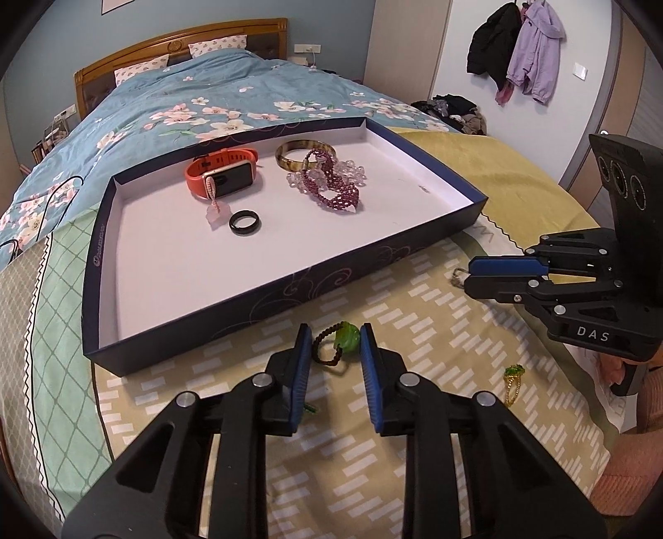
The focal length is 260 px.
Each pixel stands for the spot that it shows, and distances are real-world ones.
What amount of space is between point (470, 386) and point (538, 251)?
0.349 feet

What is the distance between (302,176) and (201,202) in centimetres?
8.9

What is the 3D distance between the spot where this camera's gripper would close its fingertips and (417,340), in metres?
0.048

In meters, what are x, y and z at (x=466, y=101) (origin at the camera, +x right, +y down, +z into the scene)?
(0.882, -1.101, 1.266)

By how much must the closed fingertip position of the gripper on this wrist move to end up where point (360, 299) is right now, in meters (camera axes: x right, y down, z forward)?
(0.016, -0.016, 0.018)

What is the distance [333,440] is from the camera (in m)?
0.097

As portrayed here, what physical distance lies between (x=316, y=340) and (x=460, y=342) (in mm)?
85

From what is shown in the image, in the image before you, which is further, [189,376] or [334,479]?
[189,376]

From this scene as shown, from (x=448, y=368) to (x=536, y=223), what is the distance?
0.243 meters

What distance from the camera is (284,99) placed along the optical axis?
74.1cm

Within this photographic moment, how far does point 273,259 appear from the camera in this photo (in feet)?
0.523

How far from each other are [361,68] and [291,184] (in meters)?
2.684

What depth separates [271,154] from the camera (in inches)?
9.62

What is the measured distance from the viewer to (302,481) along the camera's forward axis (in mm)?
82

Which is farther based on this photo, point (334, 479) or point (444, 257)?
point (444, 257)

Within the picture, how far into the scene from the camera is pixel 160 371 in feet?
0.341

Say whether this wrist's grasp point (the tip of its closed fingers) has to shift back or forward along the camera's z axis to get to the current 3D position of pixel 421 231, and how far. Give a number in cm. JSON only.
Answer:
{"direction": "forward", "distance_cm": 2.5}

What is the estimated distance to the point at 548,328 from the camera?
98mm

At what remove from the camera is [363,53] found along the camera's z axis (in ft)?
6.170

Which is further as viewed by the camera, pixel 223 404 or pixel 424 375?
pixel 424 375

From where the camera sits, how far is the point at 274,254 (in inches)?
6.36

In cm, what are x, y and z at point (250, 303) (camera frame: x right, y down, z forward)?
(-3.9, 1.7, 11.3)

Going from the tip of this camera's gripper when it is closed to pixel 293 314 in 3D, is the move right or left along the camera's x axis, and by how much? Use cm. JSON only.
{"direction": "left", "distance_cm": 2.2}

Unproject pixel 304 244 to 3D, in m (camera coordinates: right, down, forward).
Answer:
(-0.020, -0.016, 0.170)

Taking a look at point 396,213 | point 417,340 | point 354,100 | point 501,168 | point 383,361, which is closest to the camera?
point 383,361

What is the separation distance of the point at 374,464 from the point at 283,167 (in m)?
0.242

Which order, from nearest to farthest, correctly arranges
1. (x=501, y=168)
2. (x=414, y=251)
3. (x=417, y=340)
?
(x=417, y=340) → (x=414, y=251) → (x=501, y=168)
